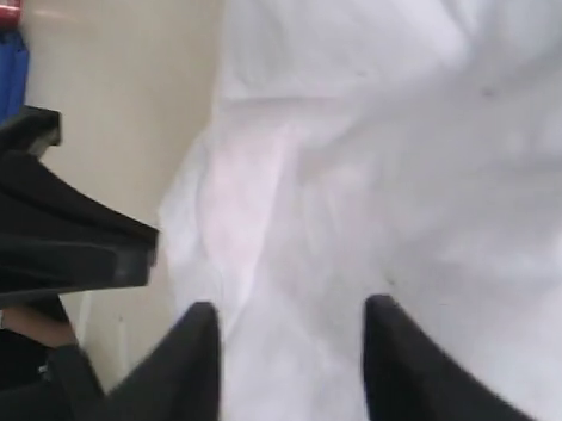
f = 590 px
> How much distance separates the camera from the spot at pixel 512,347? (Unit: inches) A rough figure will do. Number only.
8
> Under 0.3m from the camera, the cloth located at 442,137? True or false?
true
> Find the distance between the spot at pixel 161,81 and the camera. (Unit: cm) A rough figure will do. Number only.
42
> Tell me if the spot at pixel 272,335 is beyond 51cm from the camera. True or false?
false
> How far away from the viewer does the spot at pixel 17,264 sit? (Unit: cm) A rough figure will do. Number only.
23
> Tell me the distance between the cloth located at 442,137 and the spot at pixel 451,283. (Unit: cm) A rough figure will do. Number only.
5
